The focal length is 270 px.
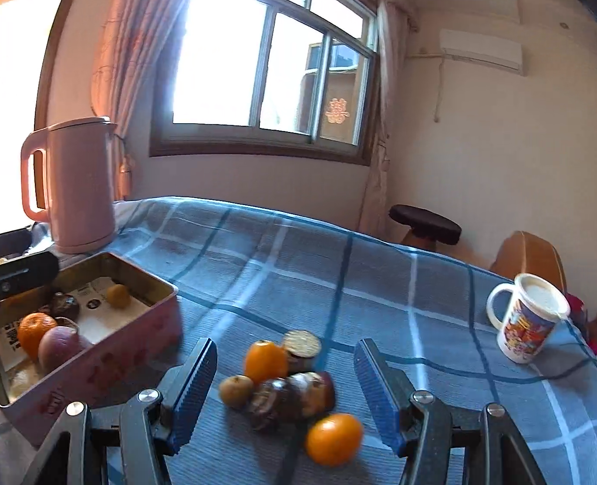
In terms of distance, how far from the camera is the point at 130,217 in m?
0.45

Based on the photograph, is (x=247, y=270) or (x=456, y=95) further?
(x=456, y=95)

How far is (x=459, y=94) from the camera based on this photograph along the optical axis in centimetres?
179.2

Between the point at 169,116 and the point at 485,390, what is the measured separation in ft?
4.38

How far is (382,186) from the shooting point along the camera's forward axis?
7.428 ft

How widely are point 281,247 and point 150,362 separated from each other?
0.815 ft

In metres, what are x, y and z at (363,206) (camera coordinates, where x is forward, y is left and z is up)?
(2.395, -0.594, 0.335)

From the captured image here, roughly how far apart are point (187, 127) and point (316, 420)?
4.284ft

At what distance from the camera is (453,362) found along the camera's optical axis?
9.64 inches

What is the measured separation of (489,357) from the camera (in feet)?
0.84

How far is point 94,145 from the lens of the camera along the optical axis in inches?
12.63

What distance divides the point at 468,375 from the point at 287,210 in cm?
160.1

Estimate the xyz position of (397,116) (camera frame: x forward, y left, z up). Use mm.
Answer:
(2256, -954, 1233)

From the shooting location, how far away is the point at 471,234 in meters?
1.98

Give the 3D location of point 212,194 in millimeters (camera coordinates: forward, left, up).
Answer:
(1322, 441, 256)

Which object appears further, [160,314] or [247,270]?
[247,270]

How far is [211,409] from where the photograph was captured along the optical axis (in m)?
0.16

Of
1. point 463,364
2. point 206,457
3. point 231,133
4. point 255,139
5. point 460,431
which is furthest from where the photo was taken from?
point 255,139

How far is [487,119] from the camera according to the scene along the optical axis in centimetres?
167.7

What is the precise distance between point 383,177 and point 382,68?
100.0 cm

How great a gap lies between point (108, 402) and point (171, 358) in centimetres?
7.2

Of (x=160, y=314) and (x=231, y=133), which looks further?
(x=231, y=133)

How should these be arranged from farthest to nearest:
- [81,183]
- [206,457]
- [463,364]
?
[81,183]
[463,364]
[206,457]
